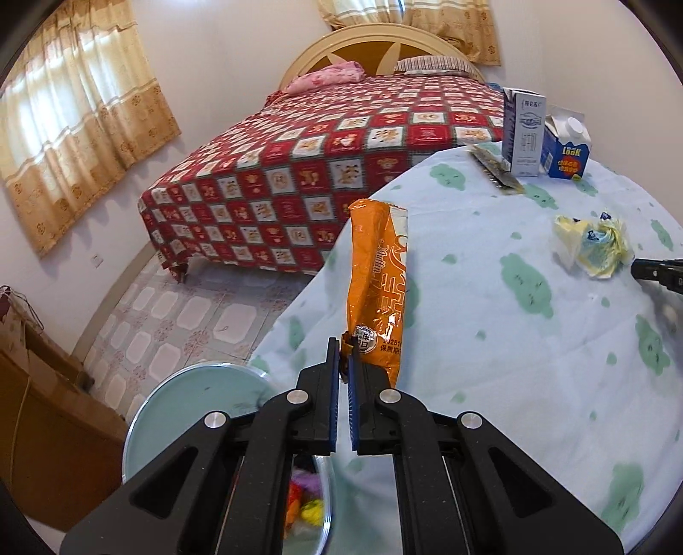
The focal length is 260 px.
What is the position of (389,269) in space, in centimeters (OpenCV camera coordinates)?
(2.8, -0.7, 15.5)

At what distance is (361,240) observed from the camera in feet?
0.52

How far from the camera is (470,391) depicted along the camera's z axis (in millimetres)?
137

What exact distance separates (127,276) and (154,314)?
0.68 m

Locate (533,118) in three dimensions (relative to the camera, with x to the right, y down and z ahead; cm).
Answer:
(25.6, -21.8, 22.9)

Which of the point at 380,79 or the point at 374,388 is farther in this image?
the point at 380,79

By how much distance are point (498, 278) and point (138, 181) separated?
2276mm

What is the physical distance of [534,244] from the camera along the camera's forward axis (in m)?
0.21

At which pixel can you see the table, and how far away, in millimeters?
[534, 384], 129 millimeters

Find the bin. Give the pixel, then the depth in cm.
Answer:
(192, 401), 22.5 cm

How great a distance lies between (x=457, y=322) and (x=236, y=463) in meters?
0.16

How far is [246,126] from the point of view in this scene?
117.9 cm

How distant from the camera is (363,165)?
1.817ft

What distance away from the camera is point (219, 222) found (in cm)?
86.8

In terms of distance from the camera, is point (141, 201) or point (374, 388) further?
point (141, 201)

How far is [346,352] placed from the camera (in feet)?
0.39

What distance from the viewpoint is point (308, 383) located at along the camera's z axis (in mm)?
89

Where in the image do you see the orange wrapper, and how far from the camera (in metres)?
(377, 281), 0.147 metres

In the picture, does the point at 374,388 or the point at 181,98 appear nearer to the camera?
the point at 374,388

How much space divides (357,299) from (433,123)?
0.56m
